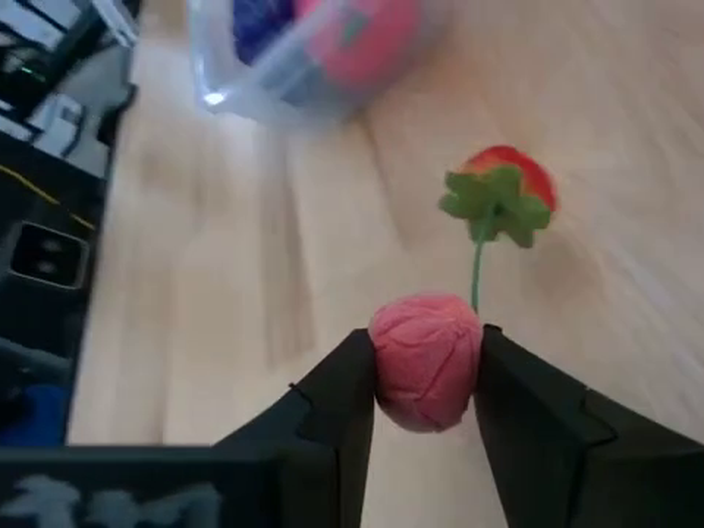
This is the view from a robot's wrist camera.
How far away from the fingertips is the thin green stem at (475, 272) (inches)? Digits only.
2

